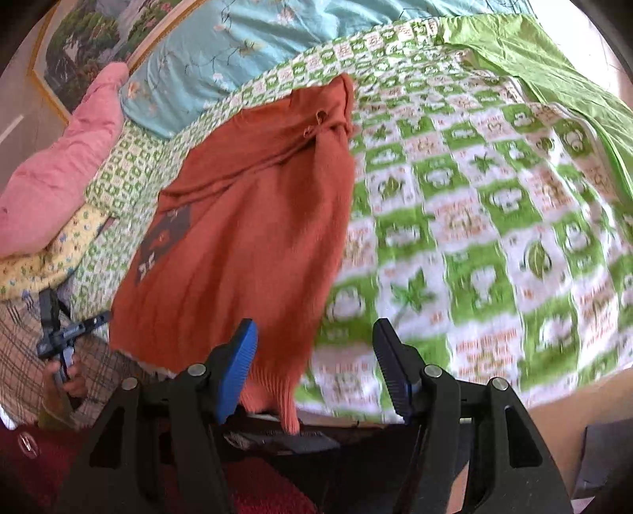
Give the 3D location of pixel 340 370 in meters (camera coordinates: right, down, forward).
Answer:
(0.015, 0.066, 0.136)

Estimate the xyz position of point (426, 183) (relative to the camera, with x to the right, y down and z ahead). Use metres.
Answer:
(0.089, -0.061, 0.171)

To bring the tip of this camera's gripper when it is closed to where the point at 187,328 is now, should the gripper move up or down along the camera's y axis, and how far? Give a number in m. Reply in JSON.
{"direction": "down", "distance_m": 0.033}

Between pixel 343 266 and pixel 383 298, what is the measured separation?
0.04 m

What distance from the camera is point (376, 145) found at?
229 millimetres

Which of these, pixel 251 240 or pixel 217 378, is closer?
pixel 217 378

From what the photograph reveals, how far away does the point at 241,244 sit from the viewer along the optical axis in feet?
0.71

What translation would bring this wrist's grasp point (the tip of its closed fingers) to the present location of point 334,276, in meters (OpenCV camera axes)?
(0.013, -0.025, 0.039)

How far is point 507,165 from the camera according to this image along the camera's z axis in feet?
0.45

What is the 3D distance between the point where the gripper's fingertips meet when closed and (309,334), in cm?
2.6

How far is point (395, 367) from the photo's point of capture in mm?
80

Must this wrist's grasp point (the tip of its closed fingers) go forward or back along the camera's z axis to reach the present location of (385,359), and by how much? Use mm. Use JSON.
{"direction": "back", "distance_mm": 38}

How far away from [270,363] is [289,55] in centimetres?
72.0

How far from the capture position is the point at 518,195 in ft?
0.40

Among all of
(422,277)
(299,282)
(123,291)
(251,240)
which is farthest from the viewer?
(123,291)

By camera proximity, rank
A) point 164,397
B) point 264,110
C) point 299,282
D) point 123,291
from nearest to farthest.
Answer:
point 164,397
point 299,282
point 123,291
point 264,110

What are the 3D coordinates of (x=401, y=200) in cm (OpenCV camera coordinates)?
(6.7, -4.6, 17.5)

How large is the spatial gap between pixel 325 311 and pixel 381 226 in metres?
0.07

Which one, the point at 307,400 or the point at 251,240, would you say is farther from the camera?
the point at 251,240

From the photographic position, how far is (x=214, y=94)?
1.954ft

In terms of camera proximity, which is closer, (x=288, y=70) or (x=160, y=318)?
(x=160, y=318)

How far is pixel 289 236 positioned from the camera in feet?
0.65

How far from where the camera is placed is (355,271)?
16.4 centimetres

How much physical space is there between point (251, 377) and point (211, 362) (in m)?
0.08

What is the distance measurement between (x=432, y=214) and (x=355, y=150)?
128mm

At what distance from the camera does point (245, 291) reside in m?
0.18

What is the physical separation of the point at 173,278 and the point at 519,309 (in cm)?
32.7
